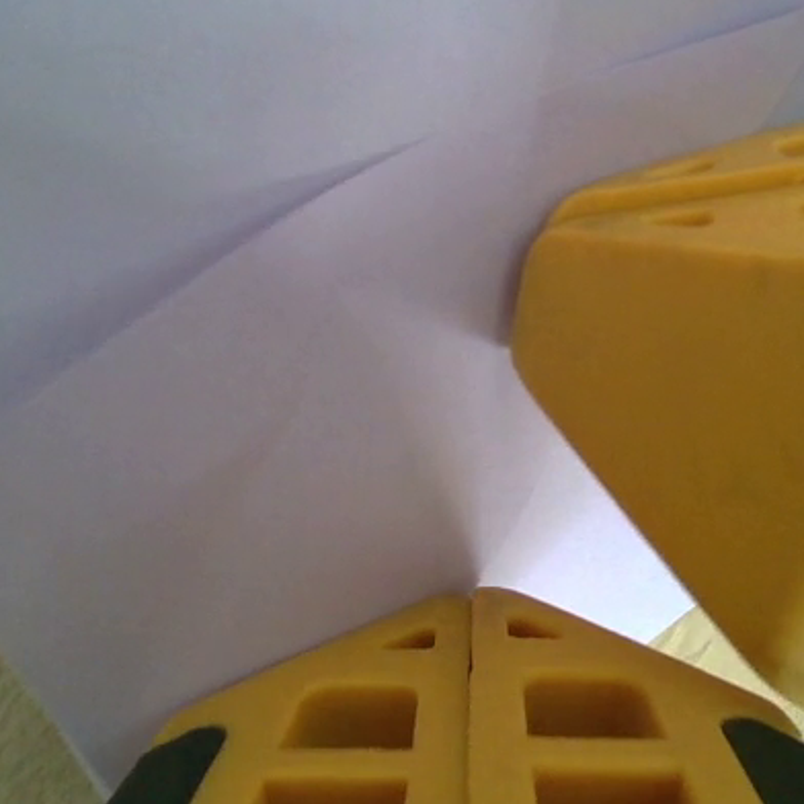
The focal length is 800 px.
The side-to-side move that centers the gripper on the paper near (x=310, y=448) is 1.4 cm left.
